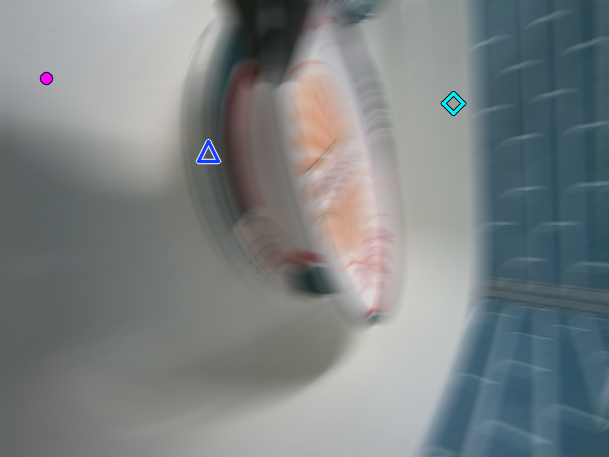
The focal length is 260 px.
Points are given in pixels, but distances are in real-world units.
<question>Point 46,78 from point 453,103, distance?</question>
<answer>11.4 in</answer>
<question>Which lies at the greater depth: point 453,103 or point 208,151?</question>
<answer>Point 453,103</answer>
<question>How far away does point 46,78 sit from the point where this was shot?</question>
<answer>3.3 in</answer>
